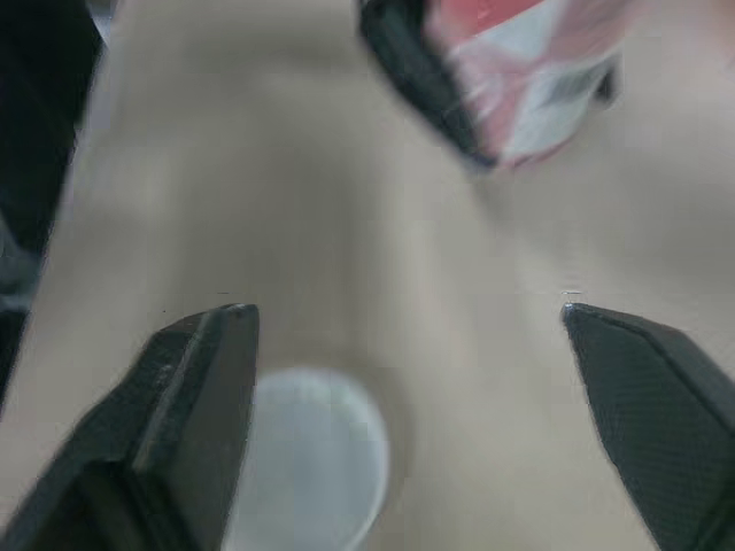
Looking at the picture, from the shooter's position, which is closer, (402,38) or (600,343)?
(600,343)

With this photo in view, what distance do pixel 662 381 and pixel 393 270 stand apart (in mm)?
135

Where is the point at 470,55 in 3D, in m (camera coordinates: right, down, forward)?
(0.034, -0.074, 0.152)

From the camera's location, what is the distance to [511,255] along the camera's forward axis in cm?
19.5

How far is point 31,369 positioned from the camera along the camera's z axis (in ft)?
0.644

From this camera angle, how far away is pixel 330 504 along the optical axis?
15.4 cm

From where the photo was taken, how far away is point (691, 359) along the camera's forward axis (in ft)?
0.227

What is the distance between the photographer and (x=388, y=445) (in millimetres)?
161

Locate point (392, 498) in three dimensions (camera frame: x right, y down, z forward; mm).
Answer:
(8, 76, 152)

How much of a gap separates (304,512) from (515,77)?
0.165 metres

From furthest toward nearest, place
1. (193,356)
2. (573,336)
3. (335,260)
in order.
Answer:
(335,260) → (573,336) → (193,356)

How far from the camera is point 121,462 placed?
0.054 m

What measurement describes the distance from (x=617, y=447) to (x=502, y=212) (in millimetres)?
139

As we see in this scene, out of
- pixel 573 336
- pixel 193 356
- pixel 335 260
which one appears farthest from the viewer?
pixel 335 260

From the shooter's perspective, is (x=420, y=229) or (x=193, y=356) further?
(x=420, y=229)

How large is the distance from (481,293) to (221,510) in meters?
0.140

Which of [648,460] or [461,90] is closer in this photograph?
[648,460]

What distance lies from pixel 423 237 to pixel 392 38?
0.269ft

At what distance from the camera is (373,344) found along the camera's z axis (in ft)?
0.598

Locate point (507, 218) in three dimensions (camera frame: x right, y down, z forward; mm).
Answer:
(62, -26, 205)

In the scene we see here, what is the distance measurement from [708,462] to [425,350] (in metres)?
0.120

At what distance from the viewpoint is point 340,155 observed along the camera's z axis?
237 mm

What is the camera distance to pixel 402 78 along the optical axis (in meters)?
0.171
